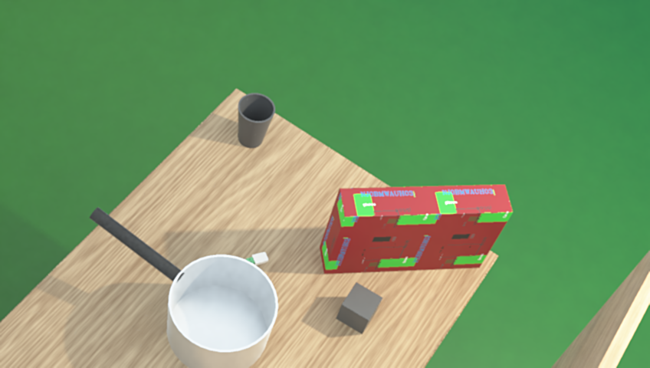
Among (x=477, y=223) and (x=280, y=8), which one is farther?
(x=280, y=8)

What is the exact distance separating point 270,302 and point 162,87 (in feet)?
3.962

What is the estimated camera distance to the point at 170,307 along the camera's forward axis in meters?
1.600

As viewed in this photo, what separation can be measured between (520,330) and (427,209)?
3.090 ft

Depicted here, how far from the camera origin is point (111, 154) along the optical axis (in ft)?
8.502

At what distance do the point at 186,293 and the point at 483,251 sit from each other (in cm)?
51.5

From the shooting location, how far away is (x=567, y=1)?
322.1 cm

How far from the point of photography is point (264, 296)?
1.696 meters

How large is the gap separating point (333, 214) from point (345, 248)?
0.199 feet

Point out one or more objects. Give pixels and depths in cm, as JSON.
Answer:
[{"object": "cup", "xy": [254, 119], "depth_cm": 192.4}, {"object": "box", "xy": [413, 228], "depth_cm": 170.8}]

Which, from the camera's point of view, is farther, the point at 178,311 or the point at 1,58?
the point at 1,58

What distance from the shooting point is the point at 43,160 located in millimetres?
2545

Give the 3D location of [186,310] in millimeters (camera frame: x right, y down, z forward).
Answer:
(-226, 206, 1704)

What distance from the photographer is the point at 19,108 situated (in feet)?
8.595

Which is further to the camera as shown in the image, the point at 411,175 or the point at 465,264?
the point at 411,175

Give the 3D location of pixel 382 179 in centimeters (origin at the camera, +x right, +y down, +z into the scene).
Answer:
(15.0, -1.3, 270.1)

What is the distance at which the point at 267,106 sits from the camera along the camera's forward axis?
6.191 ft

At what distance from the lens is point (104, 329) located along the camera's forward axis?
166.3cm
